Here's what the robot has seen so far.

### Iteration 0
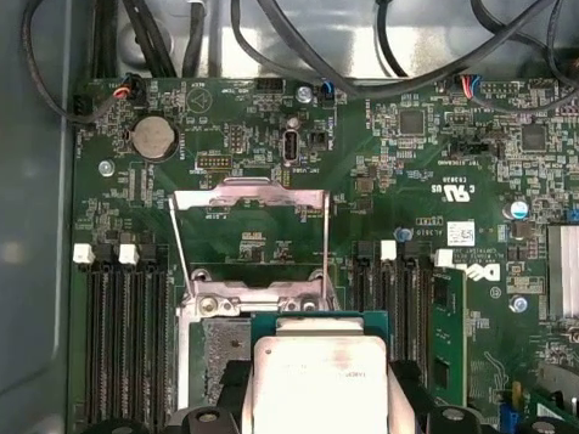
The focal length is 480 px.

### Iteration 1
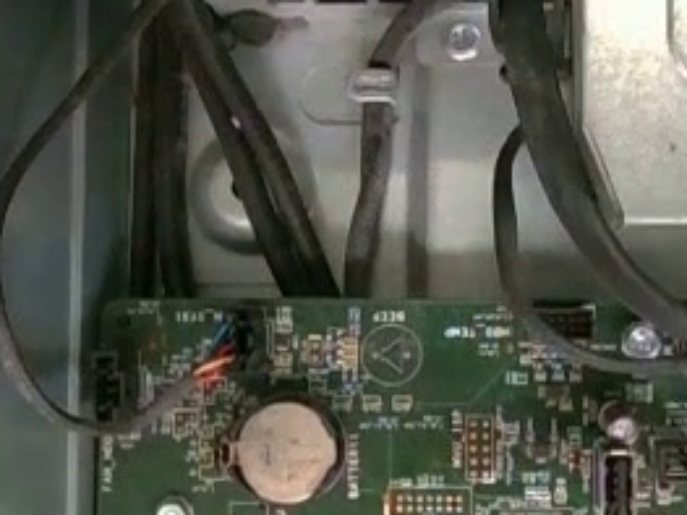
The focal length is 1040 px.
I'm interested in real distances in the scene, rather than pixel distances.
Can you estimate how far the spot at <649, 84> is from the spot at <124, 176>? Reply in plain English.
The 3D distance between the spot at <124, 176> and the spot at <649, 84> comes to 13.6 centimetres.
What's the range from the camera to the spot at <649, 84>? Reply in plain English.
The photo places the spot at <649, 84> at a depth of 12.5 centimetres.
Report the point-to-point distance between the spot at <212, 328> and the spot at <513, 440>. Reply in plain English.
The direct distance between the spot at <212, 328> and the spot at <513, 440> works out to 6.5 centimetres.
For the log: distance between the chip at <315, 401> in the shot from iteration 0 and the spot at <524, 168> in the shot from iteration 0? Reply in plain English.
distance from the chip at <315, 401> in the shot from iteration 0 to the spot at <524, 168> in the shot from iteration 0 is roughly 15.0 centimetres
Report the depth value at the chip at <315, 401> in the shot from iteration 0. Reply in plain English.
The chip at <315, 401> in the shot from iteration 0 has a depth from the camera of 15.3 centimetres.
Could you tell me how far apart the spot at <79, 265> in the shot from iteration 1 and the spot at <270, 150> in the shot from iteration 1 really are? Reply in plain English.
The segment joining the spot at <79, 265> in the shot from iteration 1 and the spot at <270, 150> in the shot from iteration 1 has a length of 4.5 centimetres.
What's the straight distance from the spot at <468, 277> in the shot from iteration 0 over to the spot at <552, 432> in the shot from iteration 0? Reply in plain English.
Measured point to point, the spot at <468, 277> in the shot from iteration 0 and the spot at <552, 432> in the shot from iteration 0 are 12.4 centimetres apart.
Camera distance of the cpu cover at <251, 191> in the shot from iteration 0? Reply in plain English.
The camera sees the cpu cover at <251, 191> in the shot from iteration 0 at a depth of 22.7 centimetres.
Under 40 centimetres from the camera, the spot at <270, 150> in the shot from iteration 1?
Yep.
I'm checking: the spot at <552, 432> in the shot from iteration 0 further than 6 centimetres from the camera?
Yep.
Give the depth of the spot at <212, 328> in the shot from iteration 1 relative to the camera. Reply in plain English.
The camera is separated from the spot at <212, 328> in the shot from iteration 1 by 21.8 centimetres.
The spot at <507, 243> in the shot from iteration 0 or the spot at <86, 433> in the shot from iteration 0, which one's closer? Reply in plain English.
Between the spot at <86, 433> in the shot from iteration 0 and the spot at <507, 243> in the shot from iteration 0, the one more in the foreground is the spot at <86, 433> in the shot from iteration 0.
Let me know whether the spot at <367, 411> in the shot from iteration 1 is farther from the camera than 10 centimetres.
Yep.
